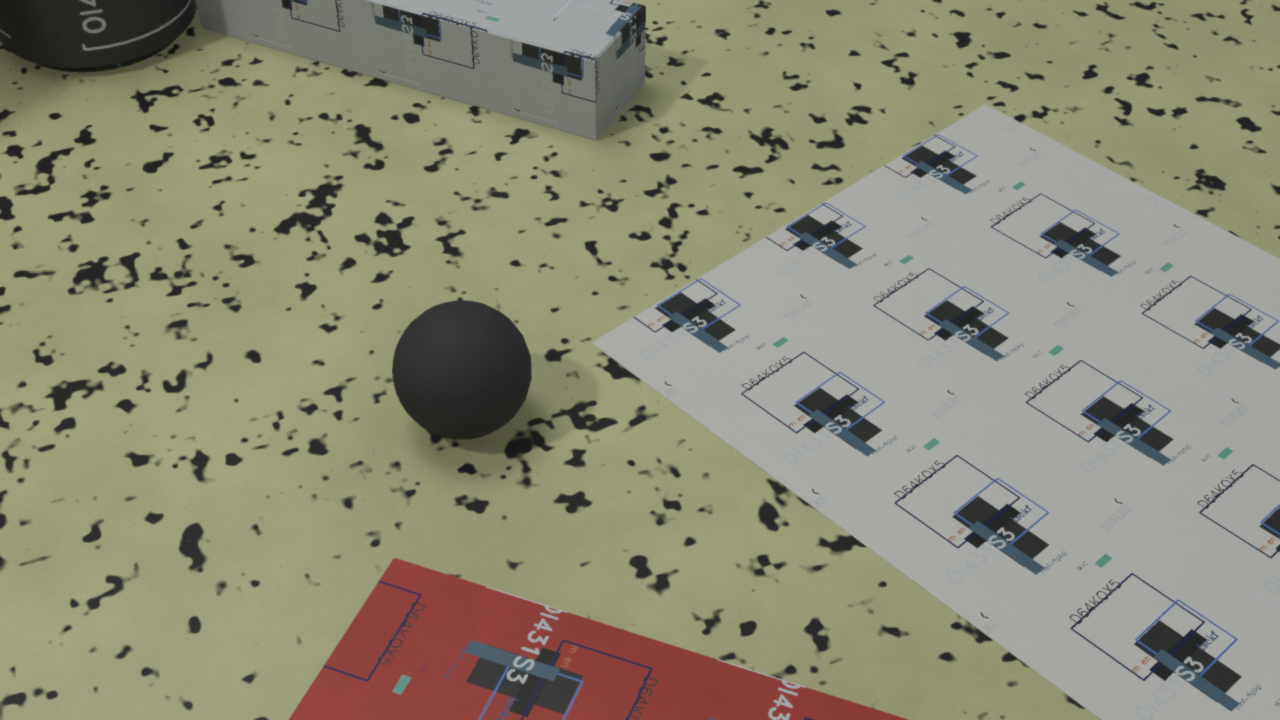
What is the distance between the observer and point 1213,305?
571 mm

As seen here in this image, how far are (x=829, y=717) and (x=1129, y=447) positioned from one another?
158mm

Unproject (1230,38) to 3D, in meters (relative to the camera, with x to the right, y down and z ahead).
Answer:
(0.248, -0.135, 0.699)

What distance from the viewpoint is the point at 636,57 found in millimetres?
651

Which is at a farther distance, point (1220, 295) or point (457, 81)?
point (457, 81)

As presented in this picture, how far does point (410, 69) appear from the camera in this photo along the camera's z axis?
658 mm

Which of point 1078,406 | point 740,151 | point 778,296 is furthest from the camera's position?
point 740,151

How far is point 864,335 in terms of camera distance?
21.94 inches

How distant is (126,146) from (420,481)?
0.709ft

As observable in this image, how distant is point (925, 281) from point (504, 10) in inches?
7.69

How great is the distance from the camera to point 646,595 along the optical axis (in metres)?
0.47

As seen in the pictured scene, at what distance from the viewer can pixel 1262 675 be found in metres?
0.46

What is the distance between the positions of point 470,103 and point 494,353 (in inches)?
7.49

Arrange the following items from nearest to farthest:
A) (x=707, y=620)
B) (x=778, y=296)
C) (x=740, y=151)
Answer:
(x=707, y=620) → (x=778, y=296) → (x=740, y=151)

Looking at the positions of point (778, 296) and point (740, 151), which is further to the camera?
point (740, 151)

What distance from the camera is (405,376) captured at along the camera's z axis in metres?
0.50

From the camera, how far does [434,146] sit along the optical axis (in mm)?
635

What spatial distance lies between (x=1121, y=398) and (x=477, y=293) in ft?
0.71

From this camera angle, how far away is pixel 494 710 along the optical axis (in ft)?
1.38

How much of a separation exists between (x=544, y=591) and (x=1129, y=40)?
379mm

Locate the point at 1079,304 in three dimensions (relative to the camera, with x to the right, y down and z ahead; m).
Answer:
(0.151, -0.019, 0.570)

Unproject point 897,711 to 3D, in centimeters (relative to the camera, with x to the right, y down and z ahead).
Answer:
(6.9, 9.4, 44.6)
